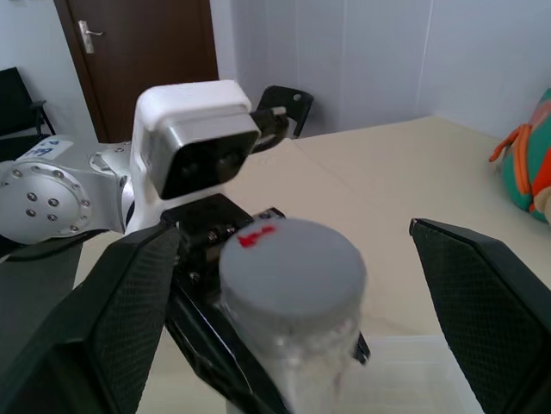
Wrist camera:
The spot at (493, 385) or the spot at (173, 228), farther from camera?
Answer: the spot at (173, 228)
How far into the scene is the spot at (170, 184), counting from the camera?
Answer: 13.4 cm
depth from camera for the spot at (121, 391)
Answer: 6.3 cm
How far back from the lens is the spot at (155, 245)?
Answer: 8.2 cm
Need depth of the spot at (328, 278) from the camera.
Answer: 9.1 cm
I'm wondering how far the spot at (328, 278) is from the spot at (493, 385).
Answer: 4.1 cm
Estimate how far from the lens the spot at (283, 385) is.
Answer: 9.4 cm
